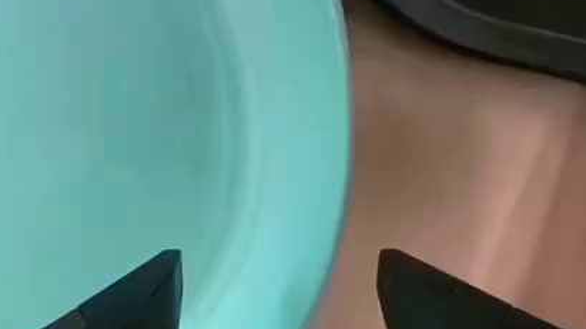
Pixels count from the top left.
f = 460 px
Work out how the tool tip must move in its own frame to touch the round turquoise plate seen at 67,90.
left by 6.7 cm, up by 3.5 cm and forward by 5.5 cm
